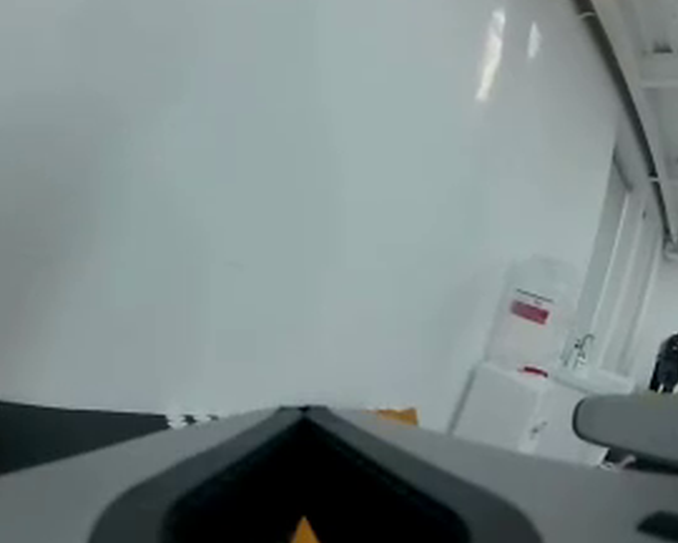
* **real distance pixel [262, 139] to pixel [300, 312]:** 38.4 cm
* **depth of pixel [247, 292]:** 74.4 cm
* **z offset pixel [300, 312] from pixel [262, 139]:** 16.4 cm
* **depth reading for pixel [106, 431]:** 59.4 cm
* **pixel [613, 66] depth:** 180.2 cm
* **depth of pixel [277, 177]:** 71.8 cm
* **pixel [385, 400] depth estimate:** 112.7 cm
